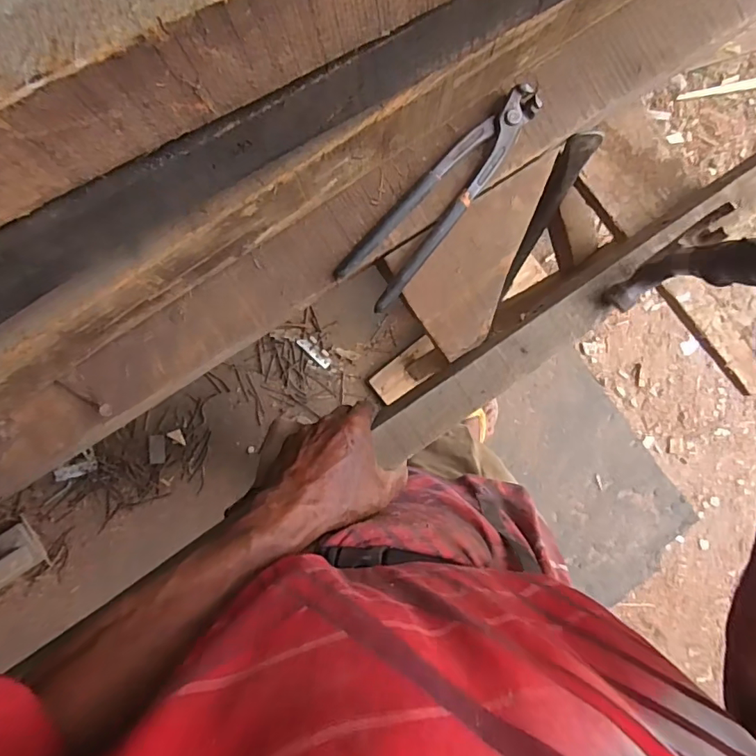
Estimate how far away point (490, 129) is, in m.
0.41
